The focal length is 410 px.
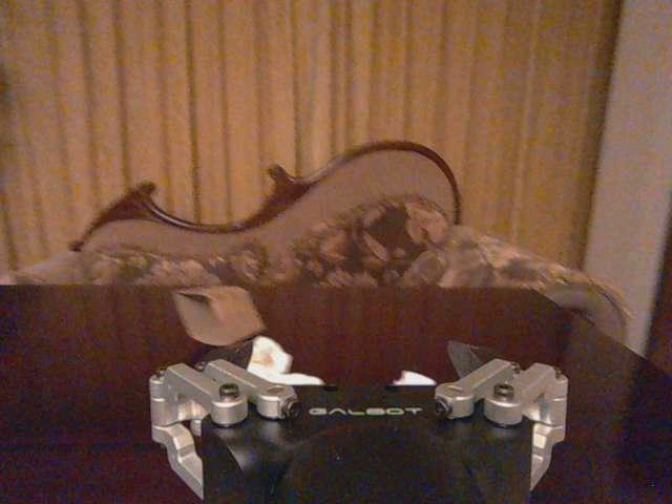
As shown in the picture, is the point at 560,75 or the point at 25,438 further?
the point at 560,75

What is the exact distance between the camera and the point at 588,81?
2278mm

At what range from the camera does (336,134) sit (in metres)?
2.232

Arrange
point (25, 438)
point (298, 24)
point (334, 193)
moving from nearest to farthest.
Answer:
point (25, 438)
point (334, 193)
point (298, 24)

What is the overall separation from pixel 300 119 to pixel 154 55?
81.5cm

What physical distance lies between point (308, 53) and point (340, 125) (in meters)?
0.405

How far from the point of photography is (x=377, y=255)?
154.9cm

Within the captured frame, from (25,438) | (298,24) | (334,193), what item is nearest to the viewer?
(25,438)

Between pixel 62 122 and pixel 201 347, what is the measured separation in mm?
2302

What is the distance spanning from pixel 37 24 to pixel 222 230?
58.12 inches

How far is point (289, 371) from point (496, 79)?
2.323 meters

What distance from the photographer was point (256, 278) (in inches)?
63.33

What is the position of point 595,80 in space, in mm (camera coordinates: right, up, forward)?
(1473, 978, 2279)

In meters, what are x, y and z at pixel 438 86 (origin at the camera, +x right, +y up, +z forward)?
(0.579, 0.919, 2.233)

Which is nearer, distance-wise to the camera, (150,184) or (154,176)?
(150,184)

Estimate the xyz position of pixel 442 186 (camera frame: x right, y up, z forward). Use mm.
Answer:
(481, 299, 1791)

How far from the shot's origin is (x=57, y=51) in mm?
2088

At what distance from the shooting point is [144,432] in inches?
12.32

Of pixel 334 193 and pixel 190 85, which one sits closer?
pixel 334 193

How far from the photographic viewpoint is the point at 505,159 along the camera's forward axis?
2352 mm

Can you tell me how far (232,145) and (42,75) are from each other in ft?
3.355

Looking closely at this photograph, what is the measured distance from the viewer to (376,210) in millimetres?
1560

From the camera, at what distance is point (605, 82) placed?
2278 mm
